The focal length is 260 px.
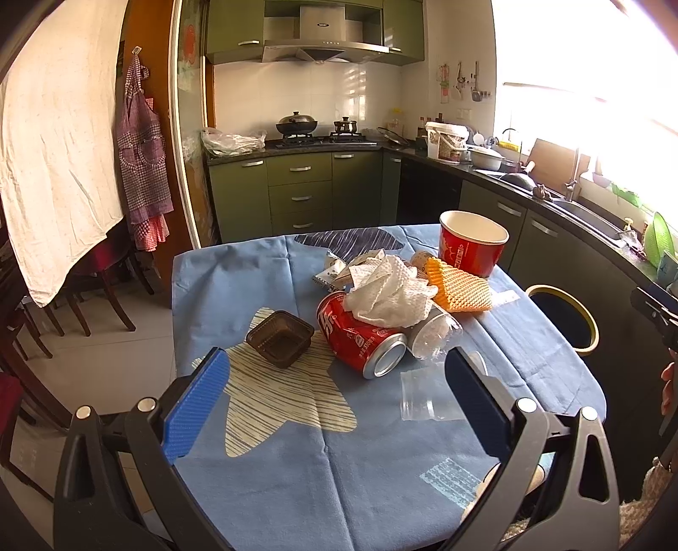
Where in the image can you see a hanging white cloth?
(55, 148)

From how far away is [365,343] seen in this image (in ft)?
0.871

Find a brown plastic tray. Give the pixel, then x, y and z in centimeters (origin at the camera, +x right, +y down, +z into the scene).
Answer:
[280, 343], at (-7.5, 8.7, 33.4)

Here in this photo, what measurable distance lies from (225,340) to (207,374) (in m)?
0.276

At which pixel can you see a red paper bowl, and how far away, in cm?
(472, 243), 36.8 cm

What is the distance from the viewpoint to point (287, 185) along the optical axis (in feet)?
5.776

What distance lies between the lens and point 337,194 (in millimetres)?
1904

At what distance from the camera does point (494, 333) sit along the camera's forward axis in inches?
13.36

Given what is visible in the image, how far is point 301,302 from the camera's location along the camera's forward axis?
0.407m

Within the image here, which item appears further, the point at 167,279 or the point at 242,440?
the point at 167,279

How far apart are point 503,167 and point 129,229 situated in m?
2.226

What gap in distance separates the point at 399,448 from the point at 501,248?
349 millimetres

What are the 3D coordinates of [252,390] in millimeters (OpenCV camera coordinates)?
(-98, 131, 274)

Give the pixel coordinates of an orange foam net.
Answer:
(457, 285)

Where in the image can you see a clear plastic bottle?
(432, 334)

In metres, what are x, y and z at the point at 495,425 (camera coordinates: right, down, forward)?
(0.052, 0.048, 0.063)

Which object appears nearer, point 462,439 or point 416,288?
point 462,439

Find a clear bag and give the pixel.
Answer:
[427,396]

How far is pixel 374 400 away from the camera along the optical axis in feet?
0.873

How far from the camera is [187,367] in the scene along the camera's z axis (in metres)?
0.291

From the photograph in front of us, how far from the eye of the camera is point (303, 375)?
29.4 centimetres

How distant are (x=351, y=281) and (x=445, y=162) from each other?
1184 mm

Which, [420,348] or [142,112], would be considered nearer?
[420,348]
